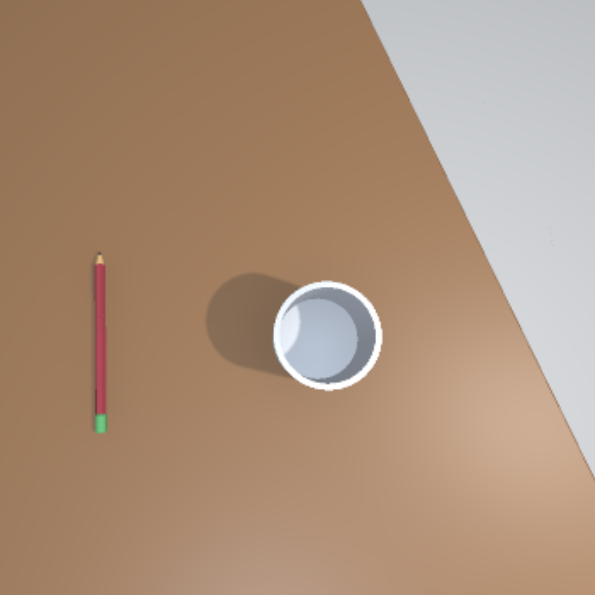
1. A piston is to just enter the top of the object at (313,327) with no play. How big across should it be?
2.4 in
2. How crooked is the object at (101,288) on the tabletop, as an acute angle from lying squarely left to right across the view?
87 degrees
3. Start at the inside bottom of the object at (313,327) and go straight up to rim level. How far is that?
2.8 in
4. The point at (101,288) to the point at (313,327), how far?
6.6 in
